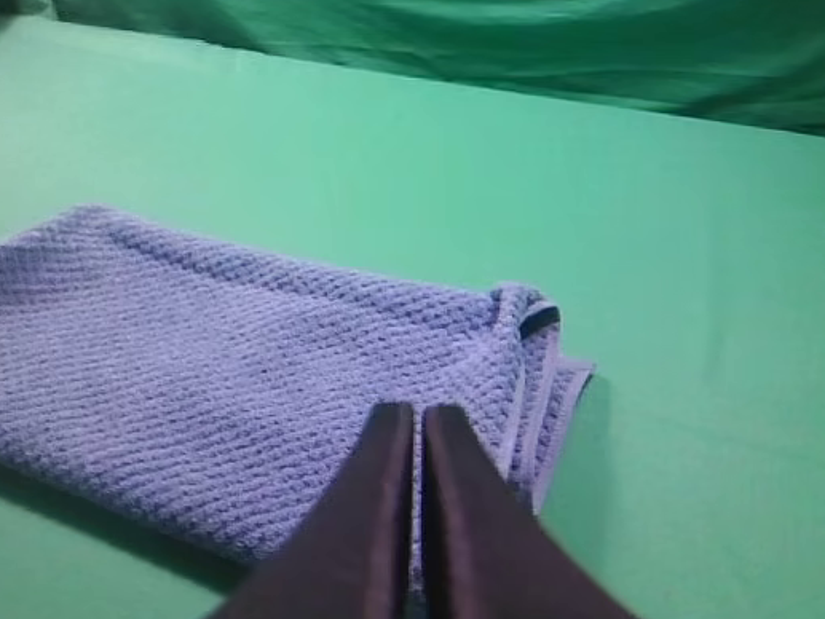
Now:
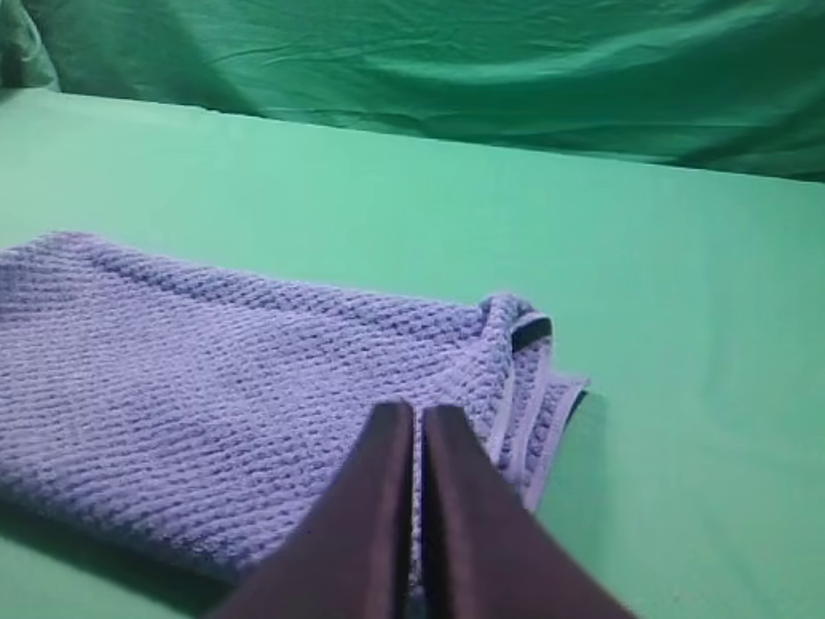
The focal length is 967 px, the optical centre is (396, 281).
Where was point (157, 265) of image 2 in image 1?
[176, 242]
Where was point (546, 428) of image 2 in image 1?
[554, 418]
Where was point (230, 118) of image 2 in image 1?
[233, 55]
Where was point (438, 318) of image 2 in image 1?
[450, 307]
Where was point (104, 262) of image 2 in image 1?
[124, 239]
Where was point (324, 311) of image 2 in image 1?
[340, 297]
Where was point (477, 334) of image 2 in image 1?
[488, 325]
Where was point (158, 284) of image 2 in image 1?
[179, 263]
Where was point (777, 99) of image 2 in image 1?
[787, 49]
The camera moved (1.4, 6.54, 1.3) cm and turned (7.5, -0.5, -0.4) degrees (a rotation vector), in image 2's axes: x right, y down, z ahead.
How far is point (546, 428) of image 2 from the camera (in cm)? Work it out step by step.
Match in image 1: (554, 418)
Lens distortion: small
Without the rotation = (554, 418) rotated by (-7.5, 0.5, 0.4) degrees = (566, 552)
Parallax in y = 552 − 428 = 124 px
Pixels from centre = 552 − 281 = 271 px
Depth = (focal length × move down − pixels from centre × move ahead) ÷ parallax = (967 × 6.54 − 271 × 1.3) ÷ 124 = (6324.18 − 352.3) ÷ 124 = 5971.88 ÷ 124 = 48.2 cm
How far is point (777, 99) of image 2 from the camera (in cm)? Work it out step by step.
Match in image 1: (787, 49)
Lens distortion: small
Without the rotation = (787, 49) rotated by (-7.5, 0.5, 0.4) degrees = (789, 182)
Parallax in y = 182 − 99 = 83 px
Pixels from centre = 182 − 281 = -99 px
Depth = (focal length × move down − pixels from centre × move ahead) ÷ parallax = (967 × 6.54 − (-99) × 1.3) ÷ 83 = (6324.18 − (-128.7)) ÷ 83 = 6452.88 ÷ 83 = 77.7 cm
